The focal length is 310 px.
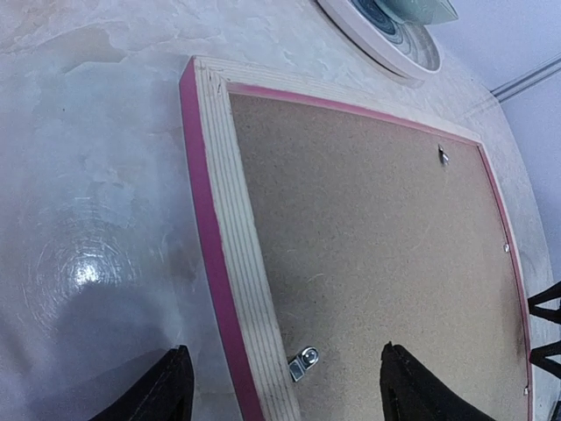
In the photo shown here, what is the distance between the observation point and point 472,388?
0.178m

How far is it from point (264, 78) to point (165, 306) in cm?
11.1

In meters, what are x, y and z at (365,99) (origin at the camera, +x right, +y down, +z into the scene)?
(0.055, -0.073, 0.191)

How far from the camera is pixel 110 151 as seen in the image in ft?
0.347

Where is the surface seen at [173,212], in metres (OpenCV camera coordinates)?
(-0.041, 0.001, 0.113)

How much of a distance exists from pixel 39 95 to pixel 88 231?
0.205 ft

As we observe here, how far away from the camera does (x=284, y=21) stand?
7.53 inches

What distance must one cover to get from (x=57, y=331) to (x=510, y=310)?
36.5 cm

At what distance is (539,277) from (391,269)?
0.458m

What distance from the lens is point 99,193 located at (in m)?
0.099

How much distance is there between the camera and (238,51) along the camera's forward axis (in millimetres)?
158

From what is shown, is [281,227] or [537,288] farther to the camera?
[537,288]

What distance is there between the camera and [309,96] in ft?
0.516

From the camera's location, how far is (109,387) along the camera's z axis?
0.265 feet

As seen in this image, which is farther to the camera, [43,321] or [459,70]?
[459,70]

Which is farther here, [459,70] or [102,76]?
[459,70]

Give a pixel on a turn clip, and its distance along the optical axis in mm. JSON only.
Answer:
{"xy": [303, 361], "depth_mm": 115}

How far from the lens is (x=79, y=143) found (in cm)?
9.9
